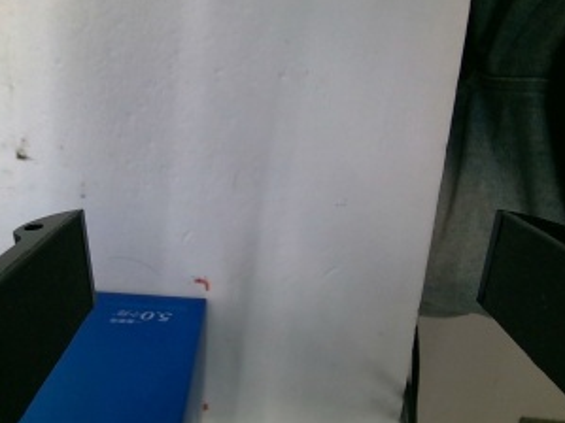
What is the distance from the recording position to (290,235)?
0.262 m

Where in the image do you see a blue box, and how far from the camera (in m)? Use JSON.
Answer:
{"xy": [121, 365], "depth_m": 0.190}

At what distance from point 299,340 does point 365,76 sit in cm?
17.5

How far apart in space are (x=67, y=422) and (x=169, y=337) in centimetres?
7.0

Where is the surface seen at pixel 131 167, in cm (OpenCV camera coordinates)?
(-9.2, -2.7, 24.2)

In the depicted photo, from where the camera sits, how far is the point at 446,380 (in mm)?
1091

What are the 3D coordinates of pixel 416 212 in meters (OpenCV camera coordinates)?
(0.084, 0.001, 0.266)

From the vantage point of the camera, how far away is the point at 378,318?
28.1cm

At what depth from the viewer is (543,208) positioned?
1.097 feet

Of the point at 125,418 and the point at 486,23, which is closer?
the point at 125,418

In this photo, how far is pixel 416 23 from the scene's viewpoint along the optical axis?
0.786ft

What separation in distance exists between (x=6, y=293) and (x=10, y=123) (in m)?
0.213

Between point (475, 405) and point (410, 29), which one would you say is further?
point (475, 405)

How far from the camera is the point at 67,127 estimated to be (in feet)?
0.766

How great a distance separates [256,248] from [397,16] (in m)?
0.159

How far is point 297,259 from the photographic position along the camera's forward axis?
0.266 meters

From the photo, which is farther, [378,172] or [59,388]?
[378,172]

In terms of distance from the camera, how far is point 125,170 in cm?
24.2
